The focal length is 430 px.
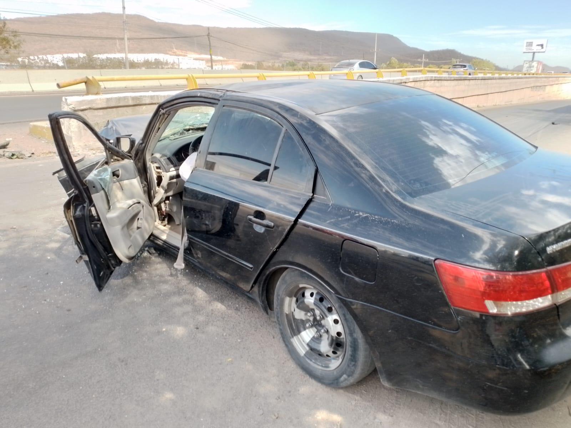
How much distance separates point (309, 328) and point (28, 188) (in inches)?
238

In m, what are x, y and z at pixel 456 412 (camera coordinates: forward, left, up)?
(2.33, -0.93, -1.08)

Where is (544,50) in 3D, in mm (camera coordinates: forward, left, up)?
(72188, -43515, 27598)

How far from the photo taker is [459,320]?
1.81 m

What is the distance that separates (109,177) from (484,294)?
9.34 feet

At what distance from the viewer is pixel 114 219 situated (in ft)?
11.0

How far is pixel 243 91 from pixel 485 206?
1.86 m

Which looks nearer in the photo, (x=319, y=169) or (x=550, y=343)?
(x=550, y=343)

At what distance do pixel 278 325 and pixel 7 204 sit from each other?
16.8 ft

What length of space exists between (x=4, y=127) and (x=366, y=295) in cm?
1354

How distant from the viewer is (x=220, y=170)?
121 inches

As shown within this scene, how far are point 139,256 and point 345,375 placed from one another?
9.02 feet

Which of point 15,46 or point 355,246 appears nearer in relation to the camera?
point 355,246

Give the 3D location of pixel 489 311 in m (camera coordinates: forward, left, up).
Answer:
(1.76, -0.83, -0.40)

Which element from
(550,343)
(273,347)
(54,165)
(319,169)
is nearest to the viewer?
(550,343)

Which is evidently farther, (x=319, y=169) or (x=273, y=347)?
(x=273, y=347)

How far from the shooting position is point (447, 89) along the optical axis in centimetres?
1608

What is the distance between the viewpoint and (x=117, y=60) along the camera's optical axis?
64.6m

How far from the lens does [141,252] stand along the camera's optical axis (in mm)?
4434

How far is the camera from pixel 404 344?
6.57 feet

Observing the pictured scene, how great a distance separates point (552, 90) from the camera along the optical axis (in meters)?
27.5

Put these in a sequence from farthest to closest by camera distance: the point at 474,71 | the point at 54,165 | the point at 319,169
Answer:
the point at 474,71 > the point at 54,165 > the point at 319,169

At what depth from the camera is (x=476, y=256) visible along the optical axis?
1773 mm
